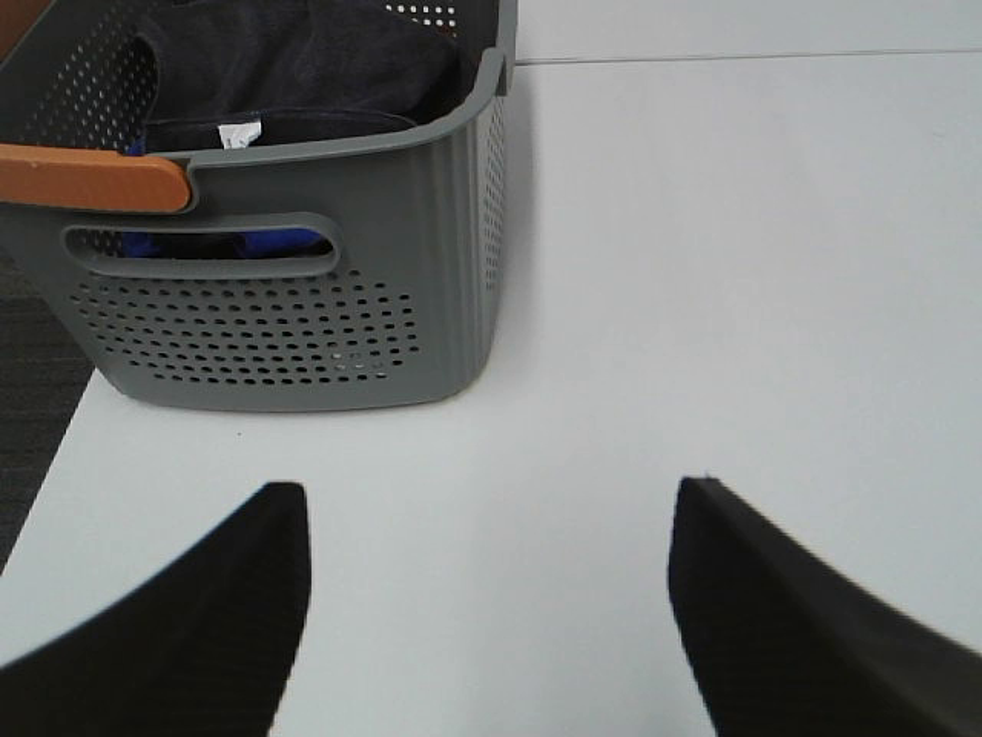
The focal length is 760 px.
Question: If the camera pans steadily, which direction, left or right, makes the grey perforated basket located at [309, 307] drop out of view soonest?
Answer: right

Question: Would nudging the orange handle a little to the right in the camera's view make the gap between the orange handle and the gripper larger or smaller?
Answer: smaller

